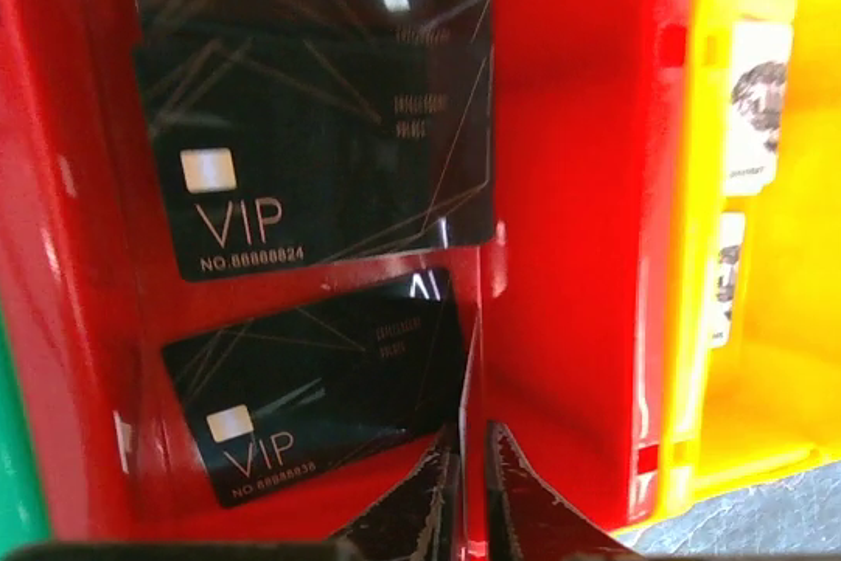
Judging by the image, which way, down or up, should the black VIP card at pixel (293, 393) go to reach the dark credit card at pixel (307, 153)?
up
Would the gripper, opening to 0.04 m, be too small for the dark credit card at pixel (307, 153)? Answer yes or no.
yes
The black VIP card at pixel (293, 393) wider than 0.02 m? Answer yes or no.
yes
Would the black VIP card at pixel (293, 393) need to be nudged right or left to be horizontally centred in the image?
right
